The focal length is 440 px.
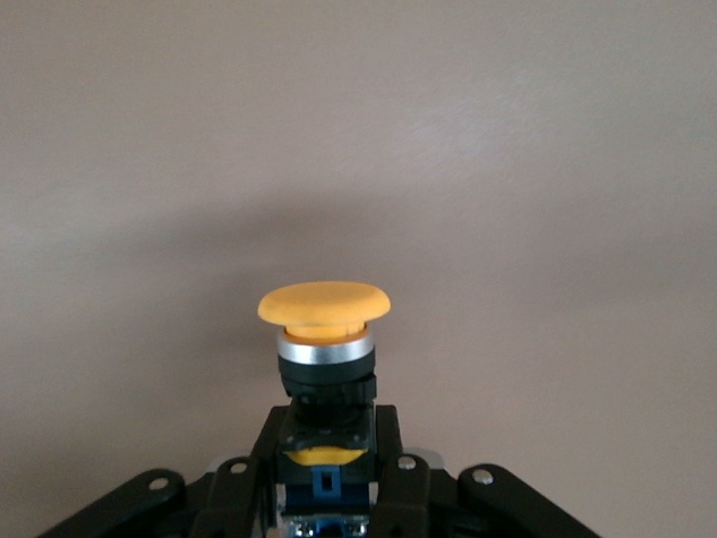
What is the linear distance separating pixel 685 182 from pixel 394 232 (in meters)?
0.20

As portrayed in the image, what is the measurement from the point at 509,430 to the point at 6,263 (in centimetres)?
39.6

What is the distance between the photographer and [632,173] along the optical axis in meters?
0.30

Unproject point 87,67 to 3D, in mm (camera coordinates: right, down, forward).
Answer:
(-180, -134, 290)

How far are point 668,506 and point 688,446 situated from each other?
0.05 m

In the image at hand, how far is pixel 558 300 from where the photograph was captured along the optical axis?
1.037 feet

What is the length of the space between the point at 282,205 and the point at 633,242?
24.9 centimetres

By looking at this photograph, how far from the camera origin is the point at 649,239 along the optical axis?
306mm

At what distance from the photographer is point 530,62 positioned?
0.28 metres

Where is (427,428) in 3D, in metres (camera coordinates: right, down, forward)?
(0.054, 0.124, 0.338)

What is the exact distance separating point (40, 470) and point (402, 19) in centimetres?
43.6

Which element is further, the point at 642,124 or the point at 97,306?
the point at 97,306

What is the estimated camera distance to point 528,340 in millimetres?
322

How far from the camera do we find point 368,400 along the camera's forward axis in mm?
131

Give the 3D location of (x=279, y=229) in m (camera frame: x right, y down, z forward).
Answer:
(-0.056, -0.028, 0.309)

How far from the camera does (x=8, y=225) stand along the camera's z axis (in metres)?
0.31

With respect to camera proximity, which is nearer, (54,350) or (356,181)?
(356,181)

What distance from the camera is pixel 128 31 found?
0.935 feet

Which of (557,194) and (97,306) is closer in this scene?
(557,194)

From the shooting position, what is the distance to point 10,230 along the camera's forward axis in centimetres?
31.3

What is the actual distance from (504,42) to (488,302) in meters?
0.18
